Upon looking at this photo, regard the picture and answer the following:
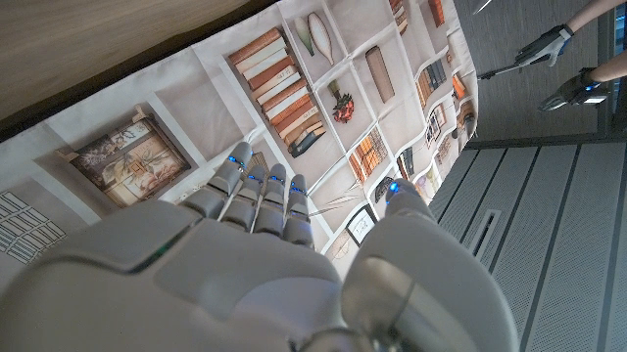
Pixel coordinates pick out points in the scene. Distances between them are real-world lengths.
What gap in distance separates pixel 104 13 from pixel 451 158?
1276 mm

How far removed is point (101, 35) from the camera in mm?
283

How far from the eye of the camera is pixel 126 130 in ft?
1.239

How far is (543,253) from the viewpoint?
135.1cm

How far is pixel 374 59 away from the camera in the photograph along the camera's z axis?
69.4 centimetres

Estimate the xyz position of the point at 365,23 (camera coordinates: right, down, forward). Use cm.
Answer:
(17.4, -44.7, 66.7)

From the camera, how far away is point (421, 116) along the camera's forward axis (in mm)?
837

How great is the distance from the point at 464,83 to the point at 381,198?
86.7cm

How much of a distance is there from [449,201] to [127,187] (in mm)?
2200

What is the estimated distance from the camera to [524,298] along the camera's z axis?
1.217 m

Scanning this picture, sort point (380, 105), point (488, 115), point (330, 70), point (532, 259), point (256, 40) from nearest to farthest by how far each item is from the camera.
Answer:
point (256, 40) < point (330, 70) < point (380, 105) < point (532, 259) < point (488, 115)

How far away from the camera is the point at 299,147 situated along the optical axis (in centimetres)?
56.3

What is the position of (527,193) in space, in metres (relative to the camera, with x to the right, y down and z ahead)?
(1.717, 0.088, 1.707)

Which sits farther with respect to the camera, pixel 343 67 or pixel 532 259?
pixel 532 259

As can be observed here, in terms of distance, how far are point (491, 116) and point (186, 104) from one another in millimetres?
2822

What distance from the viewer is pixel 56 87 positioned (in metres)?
0.316

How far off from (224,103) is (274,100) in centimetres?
11.7

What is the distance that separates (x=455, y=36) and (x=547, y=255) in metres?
1.343

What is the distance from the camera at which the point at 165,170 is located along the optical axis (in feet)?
1.376

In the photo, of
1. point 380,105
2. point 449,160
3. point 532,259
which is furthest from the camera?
point 532,259

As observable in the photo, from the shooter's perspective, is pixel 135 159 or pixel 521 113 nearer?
pixel 135 159

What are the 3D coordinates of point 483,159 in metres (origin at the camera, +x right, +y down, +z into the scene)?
(1.713, -0.193, 2.134)

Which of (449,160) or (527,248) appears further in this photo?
(527,248)
